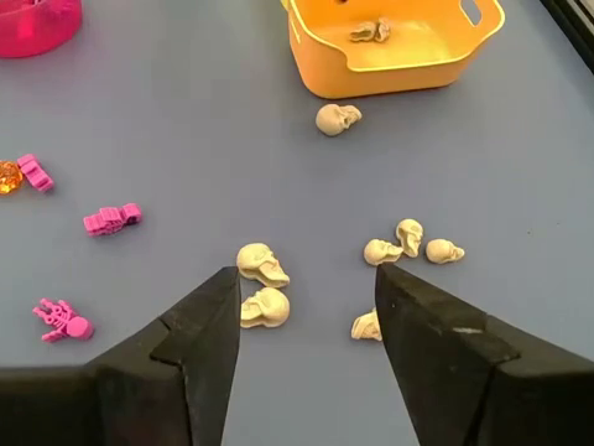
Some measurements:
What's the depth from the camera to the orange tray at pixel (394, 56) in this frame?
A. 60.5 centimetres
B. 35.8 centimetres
B

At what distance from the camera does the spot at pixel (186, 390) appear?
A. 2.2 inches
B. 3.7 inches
A

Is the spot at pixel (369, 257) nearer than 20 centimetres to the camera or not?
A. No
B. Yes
A

